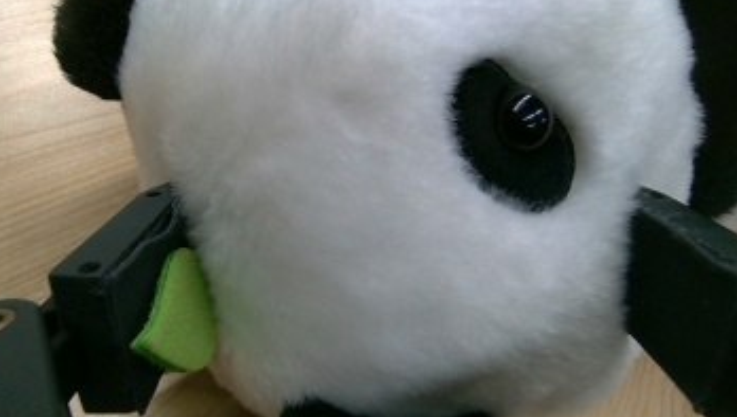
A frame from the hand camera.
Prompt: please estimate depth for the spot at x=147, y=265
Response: 71 mm

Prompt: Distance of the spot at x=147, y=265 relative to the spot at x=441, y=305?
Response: 48 mm

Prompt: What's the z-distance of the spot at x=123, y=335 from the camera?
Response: 64 mm

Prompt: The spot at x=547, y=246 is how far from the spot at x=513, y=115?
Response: 24 mm

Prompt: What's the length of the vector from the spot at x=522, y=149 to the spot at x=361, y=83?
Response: 31 mm

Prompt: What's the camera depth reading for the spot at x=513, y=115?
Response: 82 mm

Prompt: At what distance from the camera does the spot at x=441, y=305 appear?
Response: 78 mm

